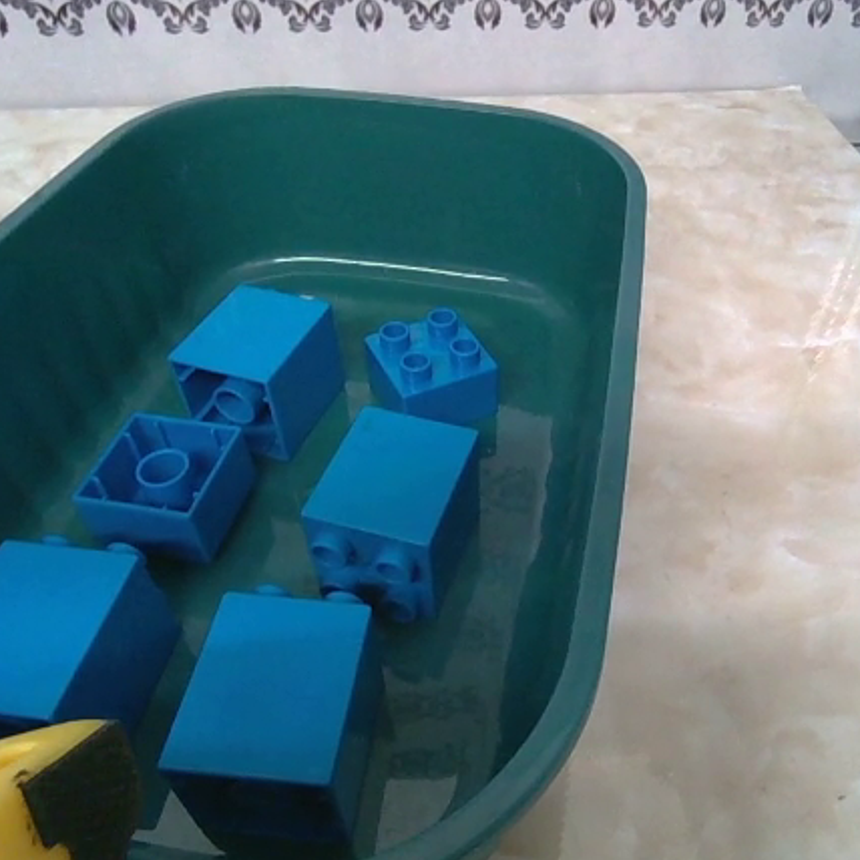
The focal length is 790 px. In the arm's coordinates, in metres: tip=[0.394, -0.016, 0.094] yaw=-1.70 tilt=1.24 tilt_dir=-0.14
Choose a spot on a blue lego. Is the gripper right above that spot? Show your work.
Blue lego: at (260, 364)
Where the gripper would land: (519, 820)
Error right in the picture: about -0.070 m
Error up in the picture: about 0.132 m
Picture right, in the arm's axes = (cos(yaw), sin(yaw)) = (cos(-1.70), sin(-1.70)) = (-0.129, -0.992)
Picture up, in the arm's axes = (-sin(yaw), cos(yaw)) = (0.992, -0.129)
Move = error right * picture right + error up * picture up = -0.070 * (-0.129, -0.992) + 0.132 * (0.992, -0.129) = (0.140, 0.052) m
Target = tip + move = (0.394, -0.016) + (0.140, 0.052) = (0.534, 0.036) m
Length of the move = sqrt(0.140^2 + 0.052^2) = 0.149 m
Lined up (within 0.02 m)? 0.149 >= 0.02, so no
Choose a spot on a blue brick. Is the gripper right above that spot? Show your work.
Blue brick: at (63, 633)
Where the gripper would land: (519, 820)
Error right in the picture: about -0.092 m
Error up in the picture: about 0.048 m
Picture right, in the arm's axes = (cos(yaw), sin(yaw)) = (cos(-1.70), sin(-1.70)) = (-0.129, -0.992)
Picture up, in the arm's axes = (-sin(yaw), cos(yaw)) = (0.992, -0.129)
Move = error right * picture right + error up * picture up = -0.092 * (-0.129, -0.992) + 0.048 * (0.992, -0.129) = (0.059, 0.085) m
Target = tip + move = (0.394, -0.016) + (0.059, 0.085) = (0.453, 0.069) m
Length of the move = sqrt(0.059^2 + 0.085^2) = 0.103 m
Lined up (within 0.02 m)? 0.103 >= 0.02, so no
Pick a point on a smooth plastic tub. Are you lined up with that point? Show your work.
Smooth plastic tub: at (392, 207)
Where the gripper would land: (519, 820)
Error right in the picture: about -0.043 m
Error up in the picture: about 0.225 m
Picture right, in the arm's axes = (cos(yaw), sin(yaw)) = (cos(-1.70), sin(-1.70)) = (-0.129, -0.992)
Picture up, in the arm's axes = (-sin(yaw), cos(yaw)) = (0.992, -0.129)
Move = error right * picture right + error up * picture up = -0.043 * (-0.129, -0.992) + 0.225 * (0.992, -0.129) = (0.229, 0.014) m
Target = tip + move = (0.394, -0.016) + (0.229, 0.014) = (0.623, -0.002) m
Length of the move = sqrt(0.229^2 + 0.014^2) = 0.229 m
Lined up (within 0.02 m)? 0.229 >= 0.02, so no
